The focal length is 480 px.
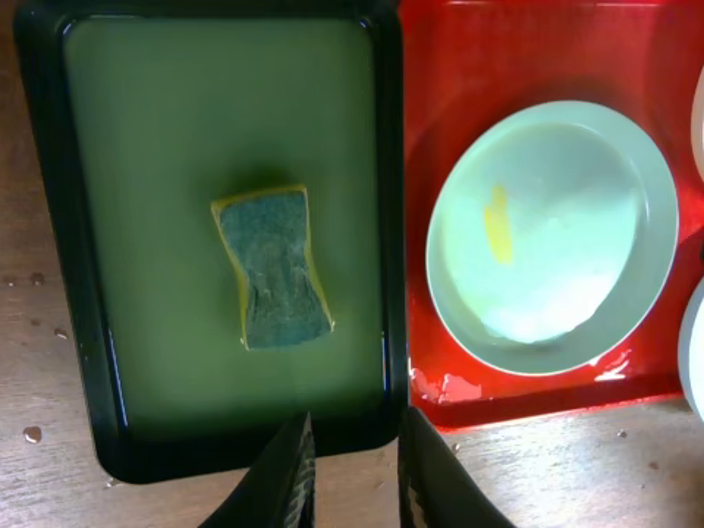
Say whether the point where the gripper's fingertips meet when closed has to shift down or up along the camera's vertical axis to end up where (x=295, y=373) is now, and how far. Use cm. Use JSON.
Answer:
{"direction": "down", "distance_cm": 3.9}

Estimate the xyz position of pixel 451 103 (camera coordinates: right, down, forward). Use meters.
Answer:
(0.063, -0.102, 0.302)

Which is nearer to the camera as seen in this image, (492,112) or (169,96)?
(169,96)

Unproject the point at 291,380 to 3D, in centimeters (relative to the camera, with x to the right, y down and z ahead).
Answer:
(-4.1, 7.8, 32.1)

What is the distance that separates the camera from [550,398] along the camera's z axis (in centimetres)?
35.9

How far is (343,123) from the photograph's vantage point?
0.29 metres

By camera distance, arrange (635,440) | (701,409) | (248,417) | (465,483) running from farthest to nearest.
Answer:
(635,440) > (701,409) > (248,417) > (465,483)

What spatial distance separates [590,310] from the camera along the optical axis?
35.0cm

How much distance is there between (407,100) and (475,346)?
17.1cm

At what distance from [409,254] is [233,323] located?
0.12 m

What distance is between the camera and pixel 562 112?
30.4cm

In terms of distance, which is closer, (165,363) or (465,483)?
(465,483)

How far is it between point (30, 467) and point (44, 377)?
63 millimetres

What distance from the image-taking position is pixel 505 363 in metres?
0.33

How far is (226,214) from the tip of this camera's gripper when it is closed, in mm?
200

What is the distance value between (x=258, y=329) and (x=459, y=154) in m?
0.17

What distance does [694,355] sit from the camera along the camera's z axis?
0.35 m

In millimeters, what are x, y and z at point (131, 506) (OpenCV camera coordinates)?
(-151, 166, 326)

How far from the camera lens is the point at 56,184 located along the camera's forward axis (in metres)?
0.24

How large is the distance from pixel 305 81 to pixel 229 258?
11.7 cm

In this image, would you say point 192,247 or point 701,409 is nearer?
point 192,247

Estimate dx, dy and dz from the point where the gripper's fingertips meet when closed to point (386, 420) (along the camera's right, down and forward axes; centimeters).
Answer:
(2.2, 7.0, 22.2)

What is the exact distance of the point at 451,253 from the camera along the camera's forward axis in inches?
12.66

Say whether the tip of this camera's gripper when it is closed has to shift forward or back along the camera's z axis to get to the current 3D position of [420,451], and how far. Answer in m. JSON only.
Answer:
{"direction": "back", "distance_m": 0.020}

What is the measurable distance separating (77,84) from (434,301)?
0.24 meters

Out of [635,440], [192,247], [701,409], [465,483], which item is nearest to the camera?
[465,483]

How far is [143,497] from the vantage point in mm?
326
